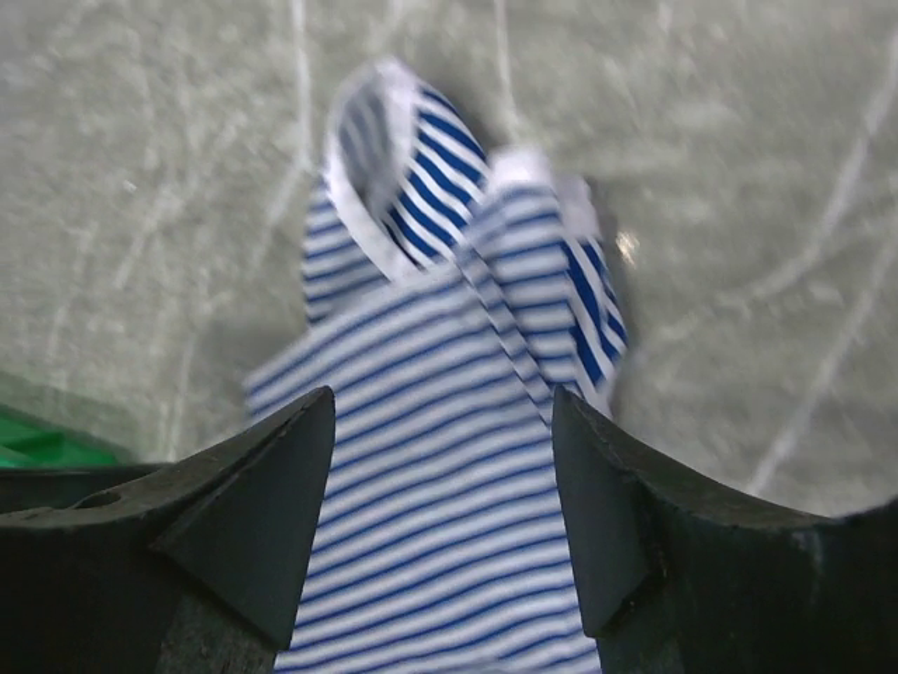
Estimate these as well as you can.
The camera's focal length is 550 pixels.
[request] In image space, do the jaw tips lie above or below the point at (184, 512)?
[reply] The jaw tips appear above the point at (184, 512) in the shot.
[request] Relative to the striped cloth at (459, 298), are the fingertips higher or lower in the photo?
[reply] In the photo, the fingertips appear lower than the striped cloth at (459, 298).
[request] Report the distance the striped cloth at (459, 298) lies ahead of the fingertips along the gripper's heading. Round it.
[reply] 0.06 m or so.
